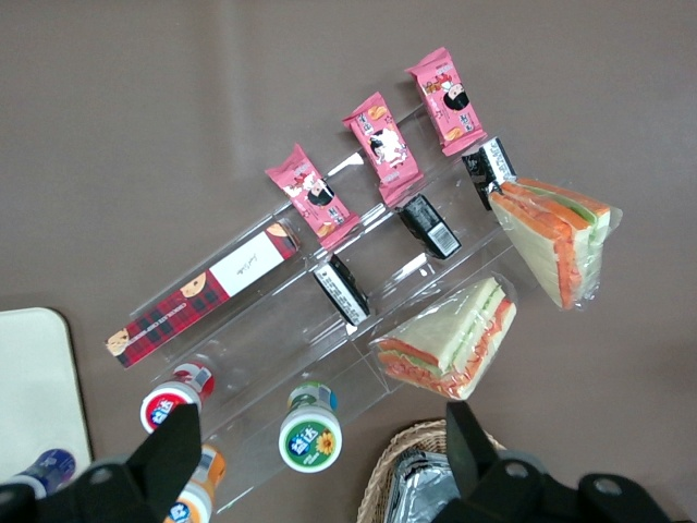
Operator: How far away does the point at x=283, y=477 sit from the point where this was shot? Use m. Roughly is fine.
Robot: 0.61 m
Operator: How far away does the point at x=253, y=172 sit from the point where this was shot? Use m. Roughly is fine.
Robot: 0.56 m
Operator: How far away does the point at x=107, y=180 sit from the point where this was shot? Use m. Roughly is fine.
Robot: 0.55 m
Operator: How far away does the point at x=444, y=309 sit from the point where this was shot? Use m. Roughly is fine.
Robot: 0.40 m
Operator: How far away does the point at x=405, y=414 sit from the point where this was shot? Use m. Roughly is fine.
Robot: 0.61 m
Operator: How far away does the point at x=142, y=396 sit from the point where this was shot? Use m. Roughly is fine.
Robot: 0.58 m
